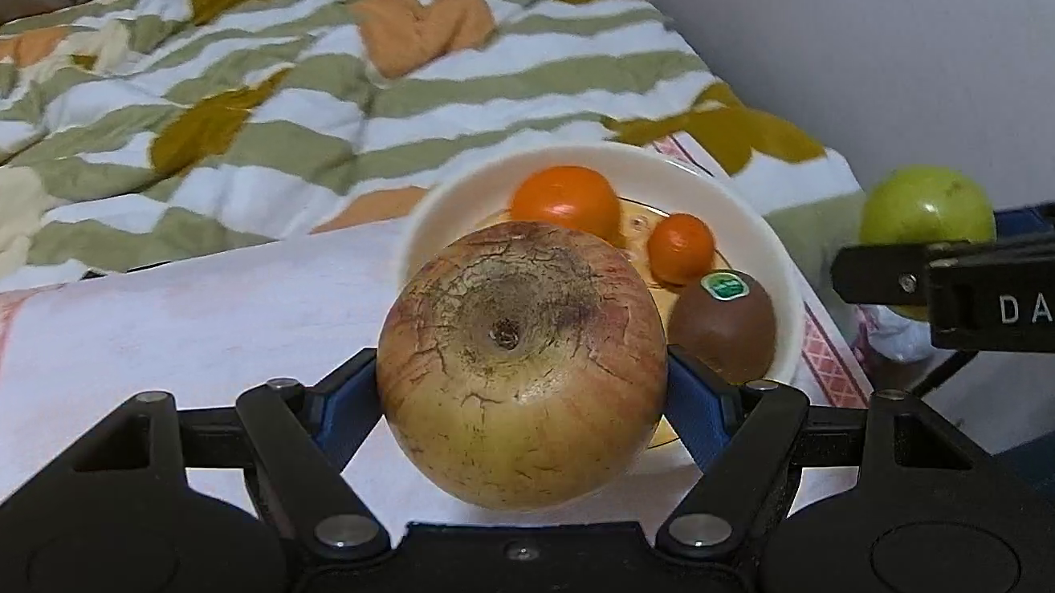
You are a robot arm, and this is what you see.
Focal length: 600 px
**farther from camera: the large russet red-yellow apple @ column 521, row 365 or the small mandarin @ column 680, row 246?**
The small mandarin.

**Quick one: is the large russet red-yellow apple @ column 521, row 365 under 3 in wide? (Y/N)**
Y.

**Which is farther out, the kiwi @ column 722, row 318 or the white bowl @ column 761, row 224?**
The white bowl.

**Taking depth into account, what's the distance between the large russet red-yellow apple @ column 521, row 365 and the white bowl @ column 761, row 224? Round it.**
9 in.

